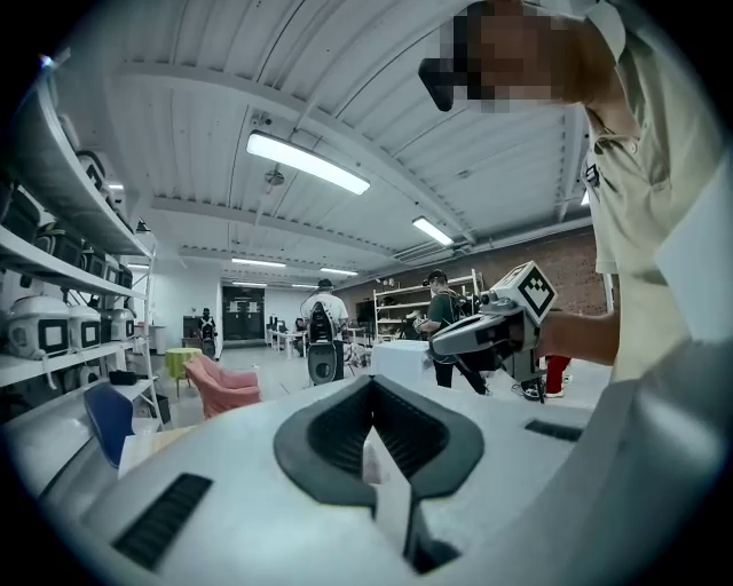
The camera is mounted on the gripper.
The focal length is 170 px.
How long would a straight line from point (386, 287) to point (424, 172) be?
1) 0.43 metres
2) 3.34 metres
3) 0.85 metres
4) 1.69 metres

2

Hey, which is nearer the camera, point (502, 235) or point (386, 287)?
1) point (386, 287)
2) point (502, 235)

2

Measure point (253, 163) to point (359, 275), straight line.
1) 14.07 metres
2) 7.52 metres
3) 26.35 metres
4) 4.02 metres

4

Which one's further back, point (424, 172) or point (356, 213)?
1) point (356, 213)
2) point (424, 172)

1

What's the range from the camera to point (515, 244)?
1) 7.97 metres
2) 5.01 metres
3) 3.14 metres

3

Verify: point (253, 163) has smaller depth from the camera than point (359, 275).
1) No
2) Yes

2

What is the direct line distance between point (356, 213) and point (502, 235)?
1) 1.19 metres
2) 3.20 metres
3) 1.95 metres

2

